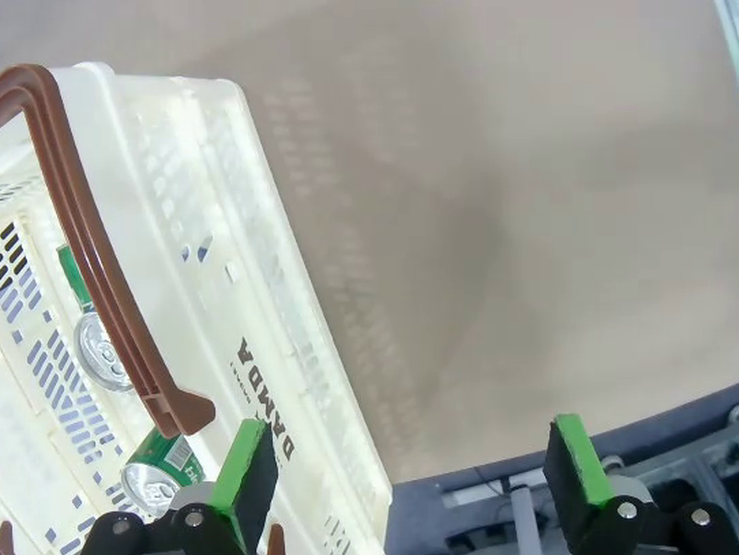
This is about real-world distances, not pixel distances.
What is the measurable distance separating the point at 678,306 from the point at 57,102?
1.358 ft

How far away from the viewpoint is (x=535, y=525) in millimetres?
1268

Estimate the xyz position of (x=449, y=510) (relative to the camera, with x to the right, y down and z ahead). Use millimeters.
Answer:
(267, 781, 1521)

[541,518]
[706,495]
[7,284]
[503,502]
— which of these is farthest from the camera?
[503,502]

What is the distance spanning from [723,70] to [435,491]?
148.8cm

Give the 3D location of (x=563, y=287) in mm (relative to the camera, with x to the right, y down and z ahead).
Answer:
(143, 7, 347)

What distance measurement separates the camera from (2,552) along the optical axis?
0.809 ft

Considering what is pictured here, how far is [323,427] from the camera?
1.083 ft

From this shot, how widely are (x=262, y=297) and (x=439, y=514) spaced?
150.1 cm

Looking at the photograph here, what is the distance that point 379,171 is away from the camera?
0.335 m

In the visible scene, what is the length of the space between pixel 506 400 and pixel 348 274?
163mm

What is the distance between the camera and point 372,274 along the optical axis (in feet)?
1.181

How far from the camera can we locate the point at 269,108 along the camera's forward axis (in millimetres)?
329

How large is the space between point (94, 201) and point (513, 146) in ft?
0.860

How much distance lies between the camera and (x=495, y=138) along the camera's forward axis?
0.319m

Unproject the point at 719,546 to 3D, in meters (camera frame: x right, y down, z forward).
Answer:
(0.067, 0.051, 0.068)

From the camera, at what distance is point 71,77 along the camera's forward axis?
0.151 m

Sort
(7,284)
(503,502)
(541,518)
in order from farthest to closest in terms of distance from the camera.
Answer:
(503,502), (541,518), (7,284)

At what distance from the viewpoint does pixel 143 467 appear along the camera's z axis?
0.918 ft

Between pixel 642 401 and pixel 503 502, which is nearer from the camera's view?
pixel 642 401

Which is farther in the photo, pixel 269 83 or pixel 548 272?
pixel 548 272

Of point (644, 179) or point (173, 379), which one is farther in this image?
point (644, 179)

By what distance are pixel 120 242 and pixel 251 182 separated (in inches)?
6.34
